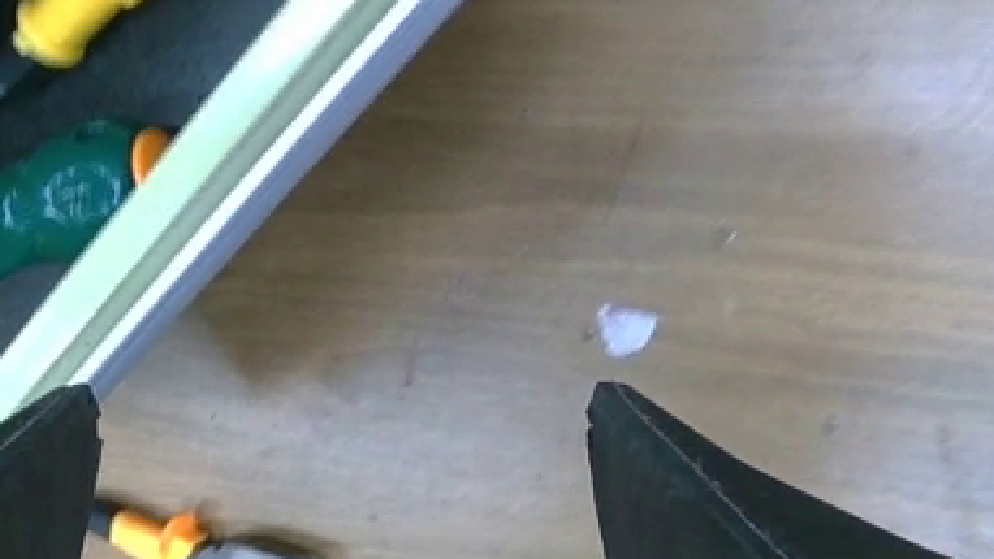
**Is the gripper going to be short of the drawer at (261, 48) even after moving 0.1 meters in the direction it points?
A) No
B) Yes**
A

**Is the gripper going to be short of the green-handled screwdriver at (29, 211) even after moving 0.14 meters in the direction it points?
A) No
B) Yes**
A

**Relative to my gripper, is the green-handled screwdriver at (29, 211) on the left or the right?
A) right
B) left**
B

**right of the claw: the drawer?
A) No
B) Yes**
A

